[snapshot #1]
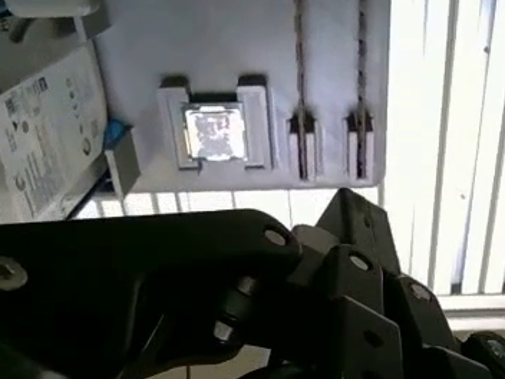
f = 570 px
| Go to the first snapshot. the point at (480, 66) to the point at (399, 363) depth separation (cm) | 25.3 |
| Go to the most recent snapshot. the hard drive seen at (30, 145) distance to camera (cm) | 28.0 |
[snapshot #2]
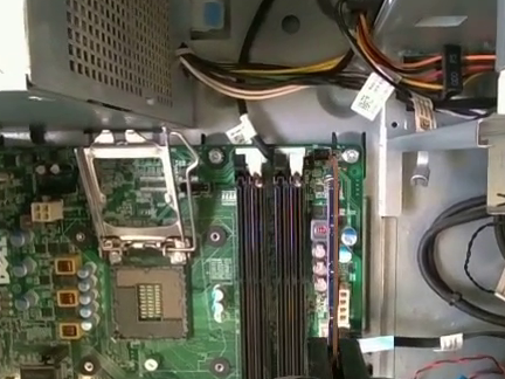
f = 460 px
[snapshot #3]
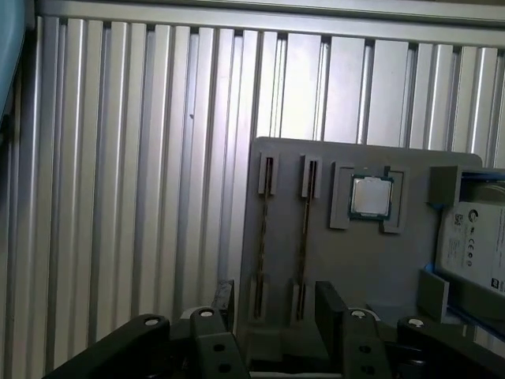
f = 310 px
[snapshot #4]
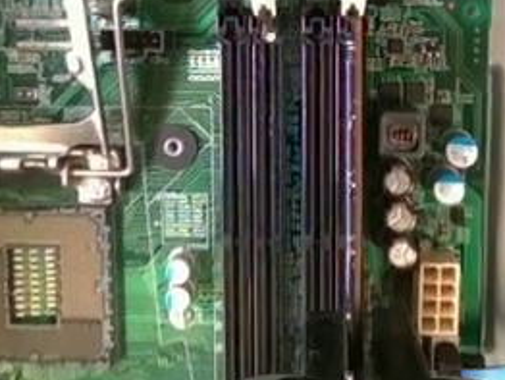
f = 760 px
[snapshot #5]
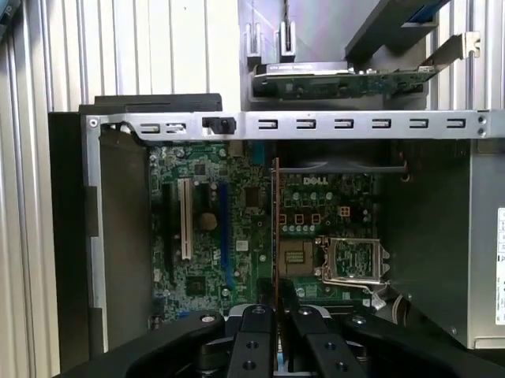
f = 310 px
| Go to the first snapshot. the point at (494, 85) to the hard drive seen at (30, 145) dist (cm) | 26.2 |
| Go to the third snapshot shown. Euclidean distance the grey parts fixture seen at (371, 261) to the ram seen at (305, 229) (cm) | 6.6 |
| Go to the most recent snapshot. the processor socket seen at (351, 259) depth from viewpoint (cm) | 34.5 |
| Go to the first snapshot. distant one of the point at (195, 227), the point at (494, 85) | point at (494, 85) |
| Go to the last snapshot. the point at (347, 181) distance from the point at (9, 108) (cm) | 38.6 |
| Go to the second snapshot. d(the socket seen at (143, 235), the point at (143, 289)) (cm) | 3.2 |
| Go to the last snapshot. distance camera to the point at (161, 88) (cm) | 34.4 |
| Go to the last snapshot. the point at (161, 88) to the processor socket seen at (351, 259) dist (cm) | 28.4 |
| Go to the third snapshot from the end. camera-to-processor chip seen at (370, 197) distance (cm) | 26.3 |
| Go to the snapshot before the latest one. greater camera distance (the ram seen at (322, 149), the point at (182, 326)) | point at (182, 326) |
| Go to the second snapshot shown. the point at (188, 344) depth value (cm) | 26.3 |
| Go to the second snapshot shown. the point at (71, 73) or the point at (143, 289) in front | point at (71, 73) |
